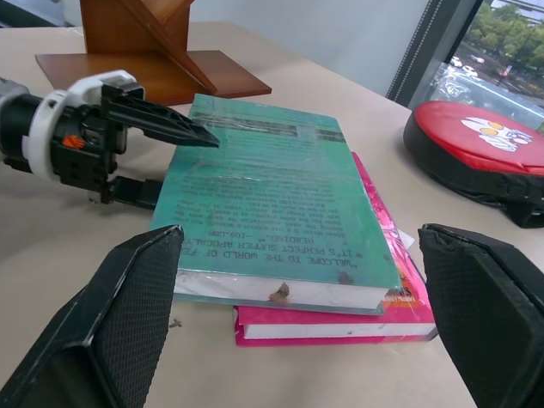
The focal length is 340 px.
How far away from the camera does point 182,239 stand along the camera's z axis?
10.5cm

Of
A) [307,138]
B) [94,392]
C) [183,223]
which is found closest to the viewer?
[94,392]

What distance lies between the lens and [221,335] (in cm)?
21.4

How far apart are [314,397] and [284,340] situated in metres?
0.037

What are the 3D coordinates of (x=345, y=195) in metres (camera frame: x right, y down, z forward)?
(0.060, -0.007, 0.278)

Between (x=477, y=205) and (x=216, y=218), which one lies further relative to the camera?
(x=477, y=205)

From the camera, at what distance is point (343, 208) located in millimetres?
263

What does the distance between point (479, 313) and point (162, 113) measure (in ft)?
0.750

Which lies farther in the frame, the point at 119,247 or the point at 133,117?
the point at 133,117

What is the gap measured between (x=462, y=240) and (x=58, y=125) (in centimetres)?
24.6

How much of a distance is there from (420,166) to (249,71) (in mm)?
338

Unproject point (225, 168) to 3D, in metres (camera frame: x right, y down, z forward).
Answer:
(-0.038, -0.028, 0.272)

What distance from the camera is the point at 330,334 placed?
222mm

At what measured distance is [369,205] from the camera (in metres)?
0.273

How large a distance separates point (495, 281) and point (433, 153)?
0.426m

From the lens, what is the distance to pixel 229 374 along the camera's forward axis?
197mm

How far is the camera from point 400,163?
47.4 centimetres

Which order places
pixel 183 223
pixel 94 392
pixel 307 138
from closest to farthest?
1. pixel 94 392
2. pixel 183 223
3. pixel 307 138

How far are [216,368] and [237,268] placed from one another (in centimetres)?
6.1

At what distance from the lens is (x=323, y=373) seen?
0.211 meters

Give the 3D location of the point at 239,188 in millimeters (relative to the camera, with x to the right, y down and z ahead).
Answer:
(-25, -12, 257)

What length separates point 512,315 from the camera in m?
0.062

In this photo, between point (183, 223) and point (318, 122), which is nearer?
point (183, 223)
